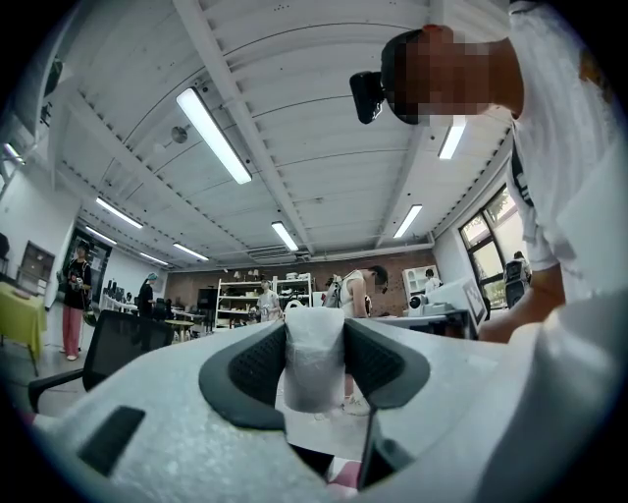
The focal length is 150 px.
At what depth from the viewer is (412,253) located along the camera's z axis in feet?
14.181

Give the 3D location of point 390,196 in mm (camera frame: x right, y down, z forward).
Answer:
(1466, -1000, 2621)

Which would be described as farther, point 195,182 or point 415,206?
point 415,206

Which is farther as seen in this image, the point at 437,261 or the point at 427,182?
the point at 437,261

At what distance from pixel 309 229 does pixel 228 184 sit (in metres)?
2.079

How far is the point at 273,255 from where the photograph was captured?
4444mm

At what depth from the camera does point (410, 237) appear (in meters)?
4.300

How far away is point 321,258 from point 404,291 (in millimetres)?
2763

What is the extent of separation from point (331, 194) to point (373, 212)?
115.8 cm

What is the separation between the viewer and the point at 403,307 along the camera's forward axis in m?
3.867

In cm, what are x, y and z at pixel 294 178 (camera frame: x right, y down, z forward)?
(-30.8, -109.3, 217.7)

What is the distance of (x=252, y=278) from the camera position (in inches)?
175.47

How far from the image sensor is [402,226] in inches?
115.12

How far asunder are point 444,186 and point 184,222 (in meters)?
5.719

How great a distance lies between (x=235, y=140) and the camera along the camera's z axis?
147.8cm

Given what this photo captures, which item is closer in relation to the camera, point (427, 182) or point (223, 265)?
point (427, 182)

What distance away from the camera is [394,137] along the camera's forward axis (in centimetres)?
151.7

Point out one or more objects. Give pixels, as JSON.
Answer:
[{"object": "cylinder", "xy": [312, 355]}]
